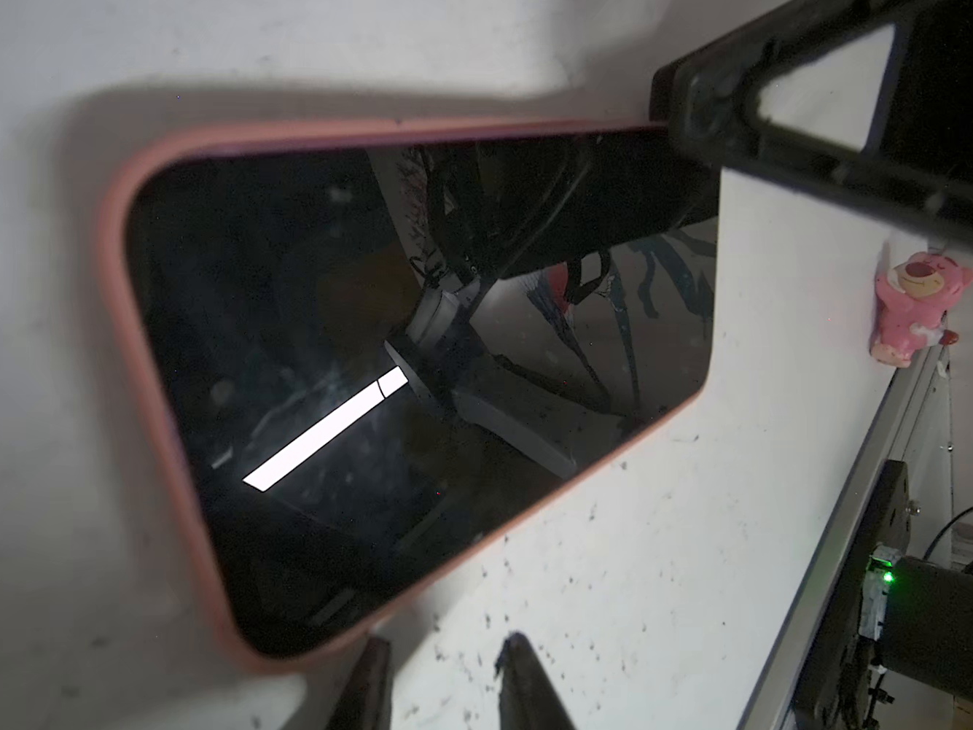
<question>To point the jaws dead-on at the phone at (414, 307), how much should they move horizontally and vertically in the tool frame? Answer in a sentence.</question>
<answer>To center the phone at (414, 307) on the tool axis, the gripper moves 4 mm left and 60 mm up.</answer>
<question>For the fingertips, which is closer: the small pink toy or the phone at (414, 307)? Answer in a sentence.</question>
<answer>Between the small pink toy and the phone, my fingertips are closest to the phone.</answer>
